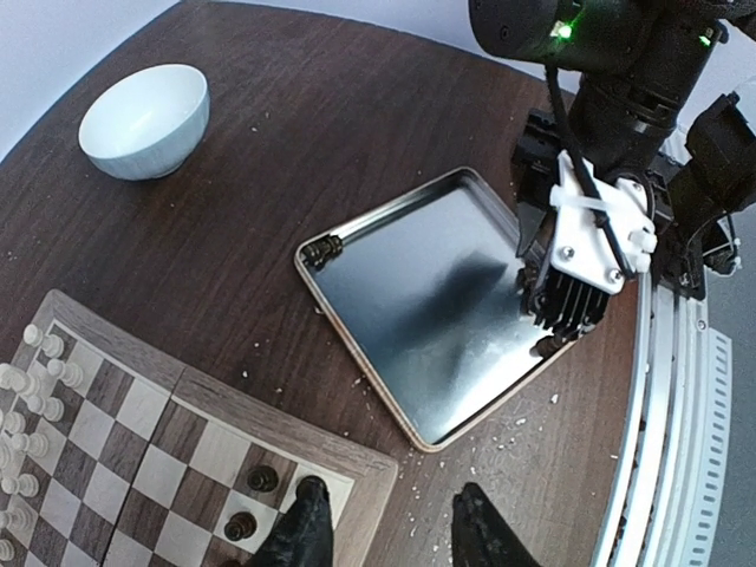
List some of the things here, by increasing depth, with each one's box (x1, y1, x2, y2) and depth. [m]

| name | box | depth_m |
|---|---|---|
| black chess piece | [224, 511, 258, 542] | 0.177 |
| black chess piece | [247, 465, 279, 493] | 0.194 |
| wooden chessboard | [0, 291, 397, 567] | 0.195 |
| white chess piece | [47, 359, 84, 389] | 0.197 |
| silver metal tray | [295, 168, 547, 451] | 0.287 |
| white bowl | [78, 64, 209, 181] | 0.301 |

